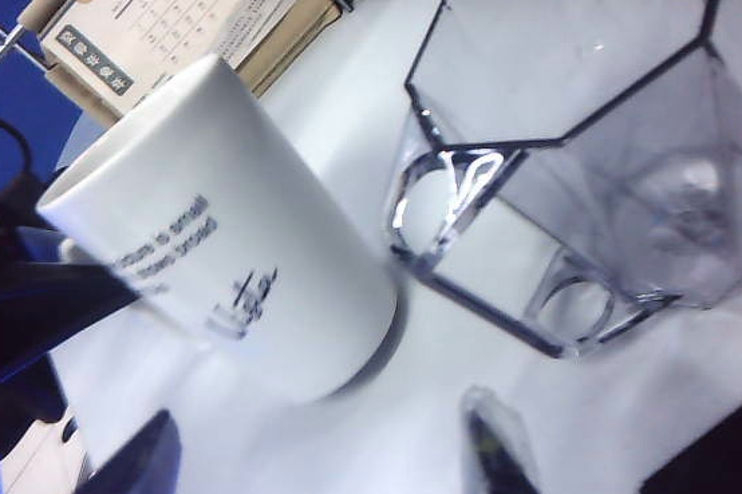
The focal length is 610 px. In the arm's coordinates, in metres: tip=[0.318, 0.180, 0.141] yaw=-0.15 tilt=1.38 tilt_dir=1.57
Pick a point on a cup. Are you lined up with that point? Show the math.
Cup: pixel (194, 198)
Where the gripper would land if lowered straight down: below the image
Gap right in the image ≈ -0.066 m
Gap up in the image ≈ 0.087 m
Image right, in the arm's axes = (cos(yaw), sin(yaw)) = (cos(-0.15), sin(-0.15)) = (0.989, -0.149)
Image up, in the arm's axes = (-sin(yaw), cos(yaw)) = (0.149, 0.989)
Move = gap right × image right + gap up × image up = -0.066 × (0.989, -0.149) + 0.087 × (0.149, 0.989) = (-0.052, 0.096) m
Target = tip + move = (0.318, 0.180) + (-0.052, 0.096) = (0.266, 0.276) m
Length of the move = √((-0.052)² + 0.096²) = 0.109 m
Lined up (within 0.02 m)? 0.109 ≥ 0.02, so no
